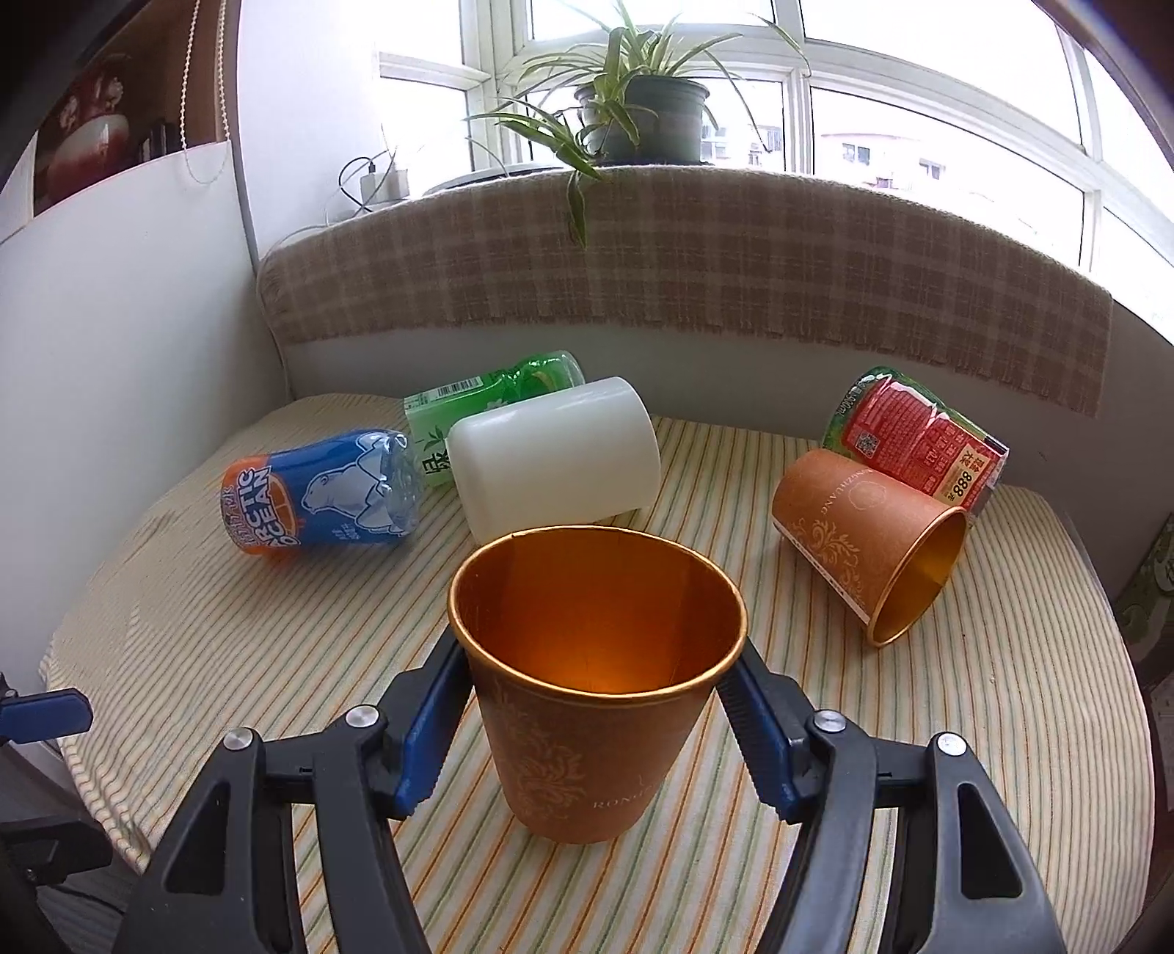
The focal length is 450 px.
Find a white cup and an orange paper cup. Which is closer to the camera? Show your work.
White cup: at (577, 455), depth ≈ 20.6 cm
Orange paper cup: at (886, 544), depth ≈ 14.7 cm
Comparison: 14.7 < 20.6
Closer to the camera: orange paper cup
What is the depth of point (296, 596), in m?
0.219
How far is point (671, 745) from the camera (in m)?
0.092
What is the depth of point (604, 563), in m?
0.127
